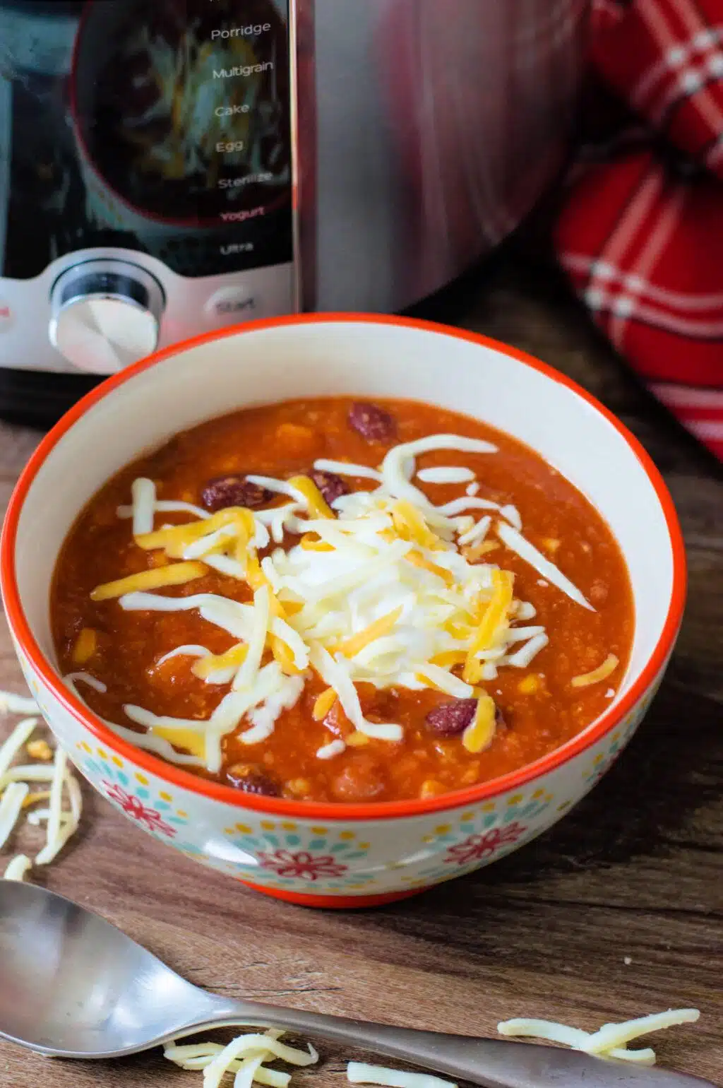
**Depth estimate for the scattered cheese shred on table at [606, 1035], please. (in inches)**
Maybe 16.6 inches.

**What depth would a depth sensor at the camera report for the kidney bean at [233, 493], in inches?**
The camera is 18.7 inches from the kidney bean at [233, 493].

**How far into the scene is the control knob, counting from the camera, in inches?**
That's 18.9 inches.

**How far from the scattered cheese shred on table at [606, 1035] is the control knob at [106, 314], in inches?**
The distance is about 8.3 inches.

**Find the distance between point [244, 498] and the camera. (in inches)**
Roughly 18.7 inches from the viewpoint.

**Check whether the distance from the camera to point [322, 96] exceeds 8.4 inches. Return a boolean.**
True

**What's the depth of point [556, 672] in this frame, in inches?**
17.4 inches.

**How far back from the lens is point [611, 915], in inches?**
That's 17.6 inches.

